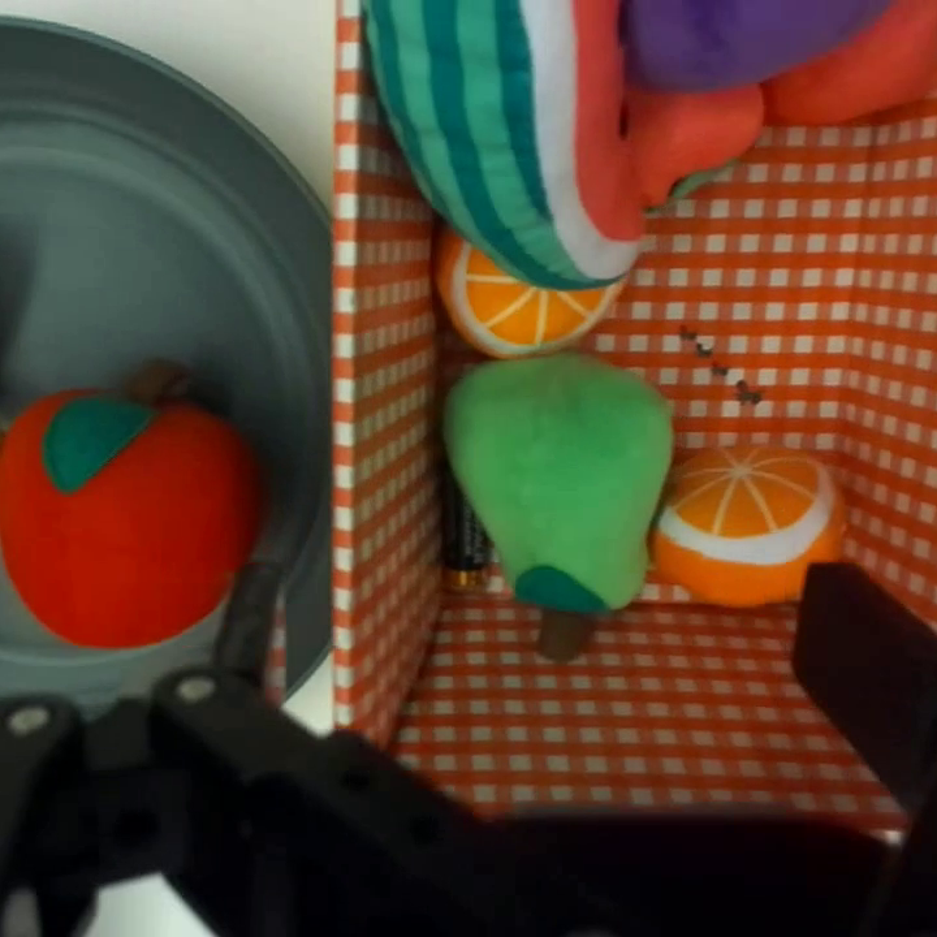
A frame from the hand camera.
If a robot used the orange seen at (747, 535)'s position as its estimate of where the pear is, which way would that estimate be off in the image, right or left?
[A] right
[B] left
[A] right
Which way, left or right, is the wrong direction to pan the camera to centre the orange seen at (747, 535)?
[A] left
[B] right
[A] left
